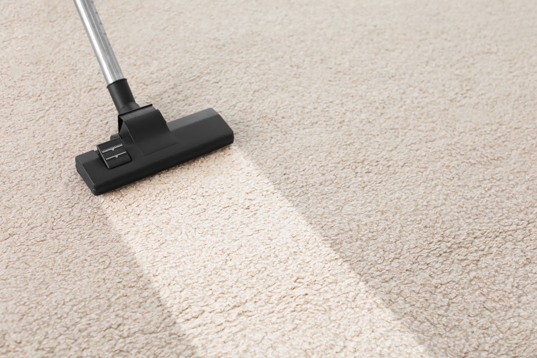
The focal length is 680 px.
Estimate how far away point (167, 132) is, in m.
1.166
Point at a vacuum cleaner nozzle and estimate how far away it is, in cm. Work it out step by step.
Pixel: (150, 146)
Opposite edges: (77, 171), (224, 122)
Apparent size = sqrt((224 - 77)**2 + (171 - 122)**2) = 155 px
Actual size ~ 26.1 cm
Depth = focal length * actual size / apparent size = 680 * 26.1 / 155 = 114.5 cm
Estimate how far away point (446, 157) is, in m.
1.232
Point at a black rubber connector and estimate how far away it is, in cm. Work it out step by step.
Pixel: (122, 96)
Opposite edges: (114, 81), (129, 110)
Apparent size = sqrt((129 - 114)**2 + (110 - 81)**2) = 33 px
Actual size ~ 5.8 cm
Depth = focal length * actual size / apparent size = 680 * 5.8 / 33 = 119.5 cm
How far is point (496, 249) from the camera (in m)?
1.085
